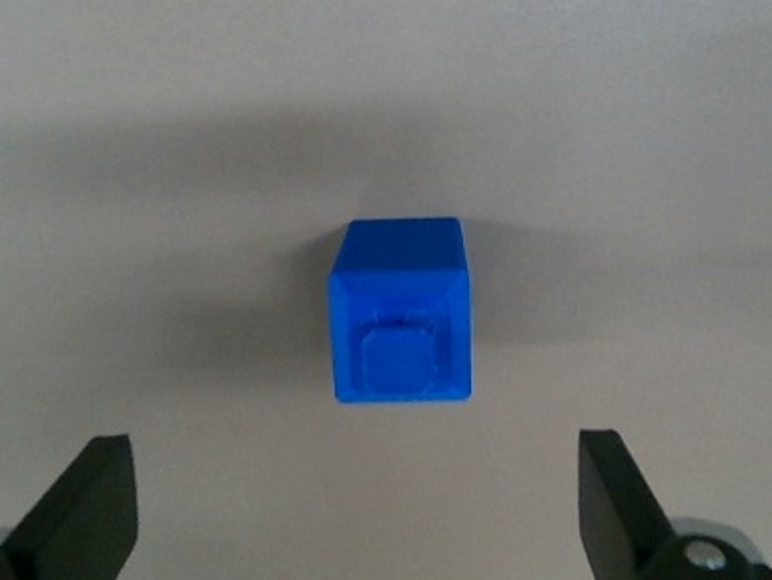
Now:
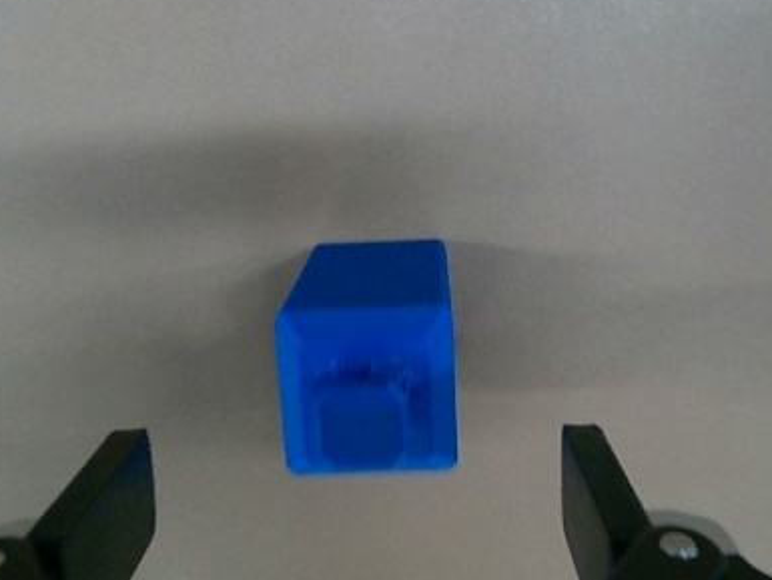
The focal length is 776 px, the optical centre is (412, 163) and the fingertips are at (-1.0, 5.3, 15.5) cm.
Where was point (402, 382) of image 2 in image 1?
[429, 328]
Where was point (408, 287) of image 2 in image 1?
[434, 256]
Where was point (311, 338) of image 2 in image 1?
[357, 294]
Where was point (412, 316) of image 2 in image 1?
[438, 278]
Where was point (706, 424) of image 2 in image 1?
[676, 374]
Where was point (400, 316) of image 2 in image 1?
[428, 278]
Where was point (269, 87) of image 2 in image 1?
[309, 86]
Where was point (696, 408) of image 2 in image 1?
[668, 360]
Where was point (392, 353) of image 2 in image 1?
[421, 307]
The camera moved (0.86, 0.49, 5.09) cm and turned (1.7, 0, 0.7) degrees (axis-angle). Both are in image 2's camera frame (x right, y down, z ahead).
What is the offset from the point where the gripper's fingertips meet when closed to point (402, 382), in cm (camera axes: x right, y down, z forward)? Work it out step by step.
Match in image 1: (429, 328)
Lens distortion: small
Corrected for the turn = (429, 328) rotated by (-1.7, 0, -0.7) degrees = (431, 352)
Disparity in y = 352 - 382 = -30 px
Pixels from centre = 352 - 163 = 189 px
Depth = (focal length * move down - pixels from centre * move ahead) / disparity = (776 * 0.49 - 189 * 5.09) / (-30) = (380.24 - 962.01) / (-30) = -581.77 / (-30) = 19.4 cm
Right of the camera = (x - centre x) * depth / focal length = (402 - 412) * 19.4 / 776 = -0.2 cm
Down from the camera = (y - centre y) * depth / focal length = (382 - 163) * 19.4 / 776 = 5.5 cm
Offset = (right, down, depth) - fingertips = (-0.2, 5.5, 19.4) - (-1.0, 5.3, 15.5) = (0.8, 0.2, 3.9) cm
Between the fingers? no
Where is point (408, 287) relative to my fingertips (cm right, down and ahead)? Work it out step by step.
Match in image 1: (434, 256)
Lens distortion: small
Corrected for the turn = (434, 256) rotated by (-1.7, 0, -0.7) degrees = (435, 279)
Disparity in x = 435 - 408 = 27 px
Pixels from centre = 435 - 412 = 23 px
Depth = (focal length * move right - pixels from centre * move ahead) / disparity = (776 * 0.86 - 23 * 5.09) / 27 = (667.36 - 117.07) / 27 = 550.29 / 27 = 20.4 cm
Right of the camera = (x - centre x) * depth / focal length = (408 - 412) * 20.4 / 776 = -0.1 cm
Down from the camera = (y - centre y) * depth / focal length = (287 - 163) * 20.4 / 776 = 3.3 cm
Offset = (right, down, depth) - fingertips = (-0.1, 3.3, 20.4) - (-1.0, 5.3, 15.5) = (0.9, -2.0, 4.9) cm
Between the fingers? no
